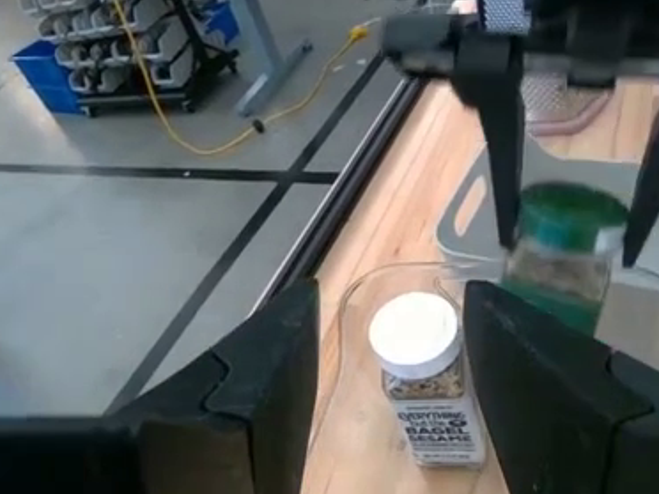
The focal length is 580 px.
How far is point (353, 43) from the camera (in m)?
3.165
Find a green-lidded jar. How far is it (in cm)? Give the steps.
Pixel: (573, 215)
Endpoints: (520, 239), (609, 267)
Span in the image = sqrt((609 - 520)**2 + (267 - 239)**2) = 93 px
Actual span ~ 3.5 cm
Depth = focal length * actual span / span in the image = 580 * 3.5 / 93 = 21.8 cm
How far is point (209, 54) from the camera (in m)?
3.200
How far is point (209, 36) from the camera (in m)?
3.245
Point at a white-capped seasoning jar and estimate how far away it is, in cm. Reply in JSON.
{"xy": [415, 326], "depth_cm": 28.5}
